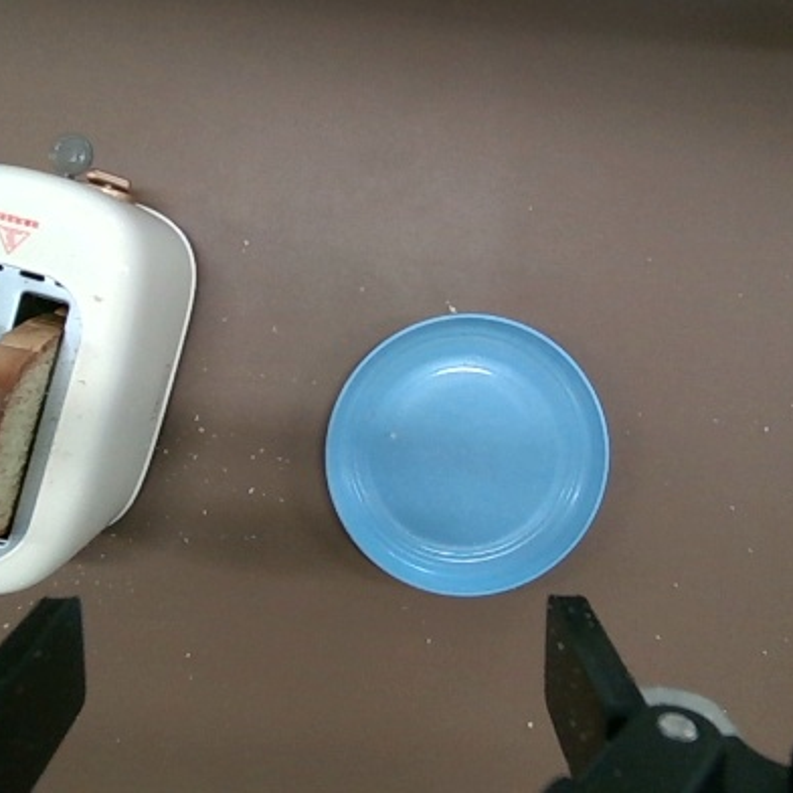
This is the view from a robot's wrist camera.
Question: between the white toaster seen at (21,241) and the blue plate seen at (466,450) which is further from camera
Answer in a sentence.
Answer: Comparing the blue plate seen at (466,450) and the white toaster seen at (21,241), the more distant object is the blue plate.

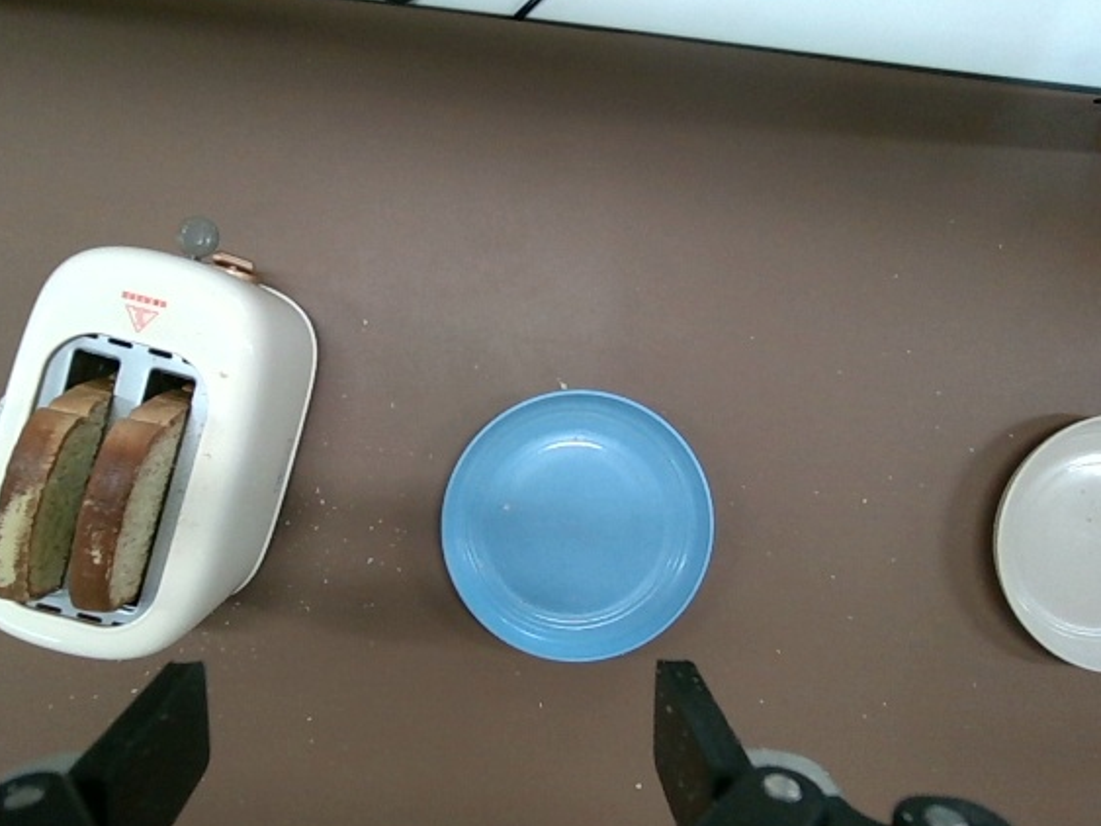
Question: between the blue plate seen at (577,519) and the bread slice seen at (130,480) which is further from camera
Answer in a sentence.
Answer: Comparing the bread slice seen at (130,480) and the blue plate seen at (577,519), the more distant object is the blue plate.

